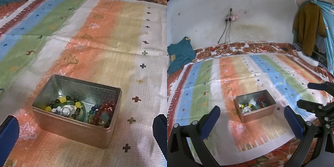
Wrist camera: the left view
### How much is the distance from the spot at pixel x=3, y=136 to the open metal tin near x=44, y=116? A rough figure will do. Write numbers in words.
one hundred ninety-nine millimetres

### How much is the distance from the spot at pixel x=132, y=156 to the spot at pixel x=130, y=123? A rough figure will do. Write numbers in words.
sixty-six millimetres

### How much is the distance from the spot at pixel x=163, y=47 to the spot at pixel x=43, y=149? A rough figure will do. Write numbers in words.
four hundred thirty-one millimetres

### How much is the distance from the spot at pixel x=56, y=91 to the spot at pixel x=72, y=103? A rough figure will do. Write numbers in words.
forty-two millimetres

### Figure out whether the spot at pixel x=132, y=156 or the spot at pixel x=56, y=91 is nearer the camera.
the spot at pixel x=132, y=156

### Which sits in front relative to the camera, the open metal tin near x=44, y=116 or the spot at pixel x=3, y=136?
the spot at pixel x=3, y=136

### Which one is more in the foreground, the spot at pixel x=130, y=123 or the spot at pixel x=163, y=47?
the spot at pixel x=130, y=123

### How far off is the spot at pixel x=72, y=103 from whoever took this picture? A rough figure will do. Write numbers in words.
three hundred sixty millimetres

